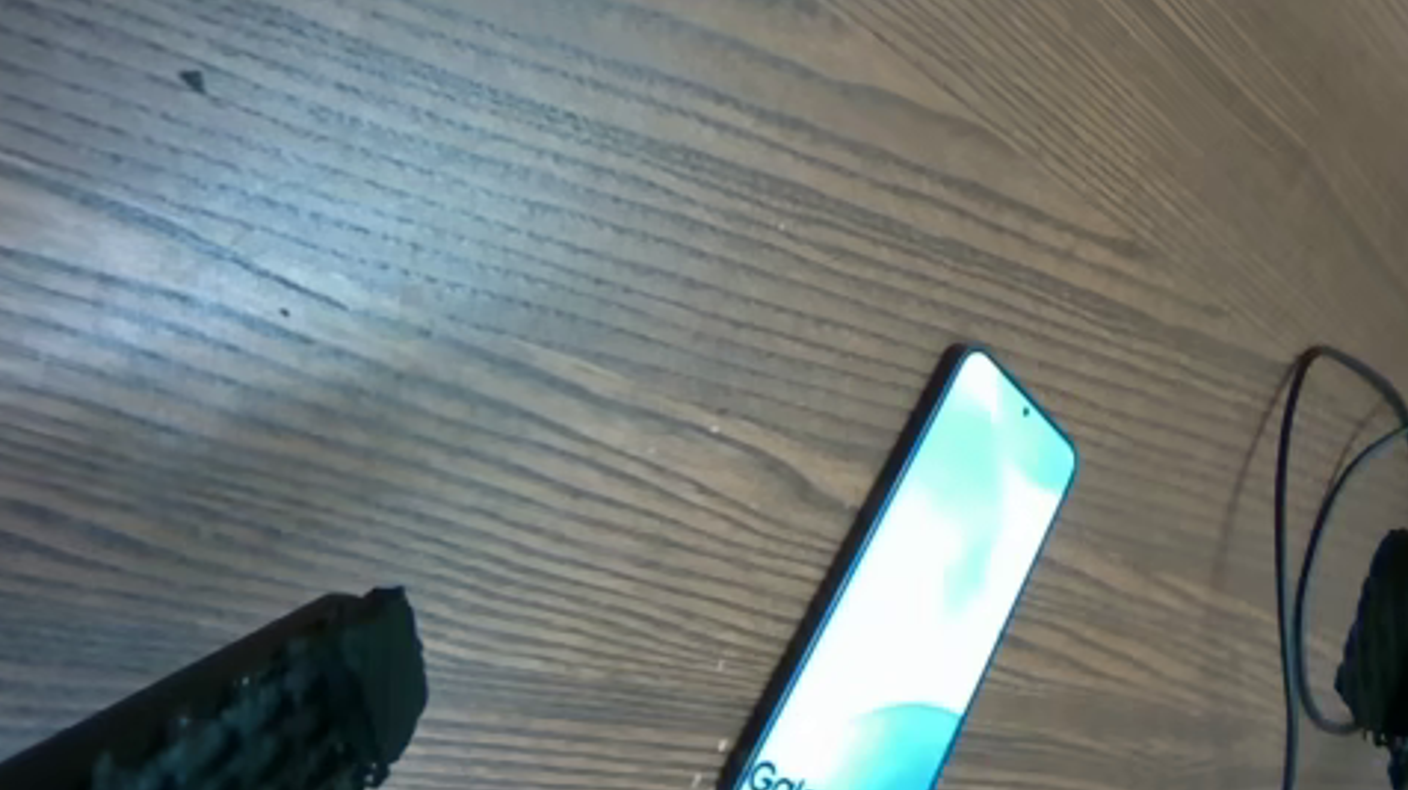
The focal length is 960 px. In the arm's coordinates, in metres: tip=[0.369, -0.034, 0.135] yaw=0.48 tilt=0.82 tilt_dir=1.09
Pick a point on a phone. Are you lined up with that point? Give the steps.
Phone: at (844, 747)
Going straight down, the gripper lands at: (397, 445)
Gap right in the picture ~ 0.121 m
Gap up in the picture ~ -0.100 m
Picture right, in the arm's axes = (cos(yaw), sin(yaw)) = (cos(0.48), sin(0.48)) = (0.887, 0.462)
Picture up, in the arm's axes = (-sin(yaw), cos(yaw)) = (-0.462, 0.887)
Move = gap right * picture right + gap up * picture up = 0.121 * (0.887, 0.462) + (-0.100) * (-0.462, 0.887) = (0.154, -0.033) m
Target = tip + move = (0.369, -0.034) + (0.154, -0.033) = (0.523, -0.067) m
Distance to move = sqrt(0.154**2 + (-0.033)**2) = 0.157 m
Lined up (within 0.02 m)? 0.157 >= 0.02, so no
